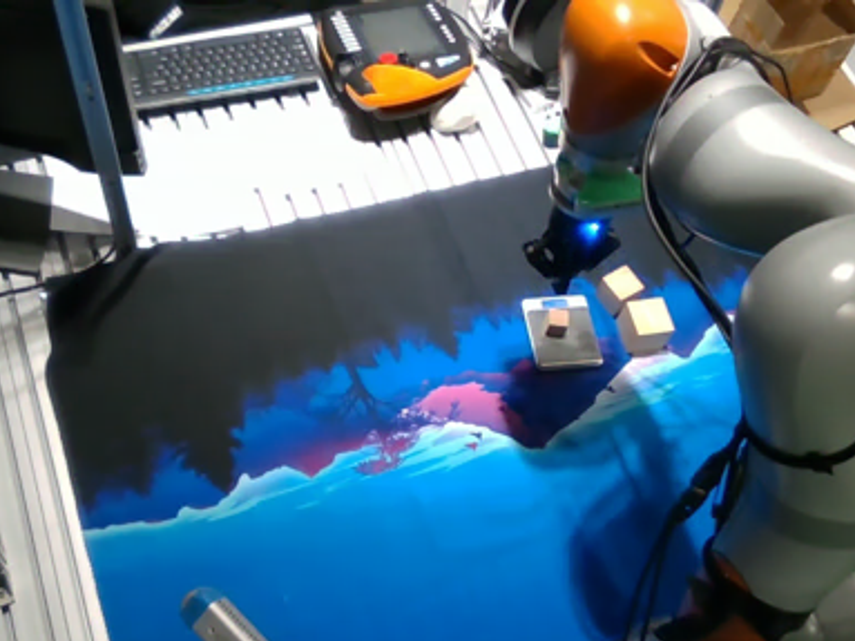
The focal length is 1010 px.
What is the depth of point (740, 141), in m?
0.854
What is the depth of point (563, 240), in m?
1.253
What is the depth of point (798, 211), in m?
0.848
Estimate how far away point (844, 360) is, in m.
0.742
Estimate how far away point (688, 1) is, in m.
1.036
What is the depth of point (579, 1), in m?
1.002
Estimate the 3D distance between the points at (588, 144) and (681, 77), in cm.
12.0
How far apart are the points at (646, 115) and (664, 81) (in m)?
0.043
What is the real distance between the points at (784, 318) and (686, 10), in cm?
43.1
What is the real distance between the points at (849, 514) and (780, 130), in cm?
32.7
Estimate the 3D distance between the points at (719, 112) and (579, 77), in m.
0.198
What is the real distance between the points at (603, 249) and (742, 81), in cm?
41.5
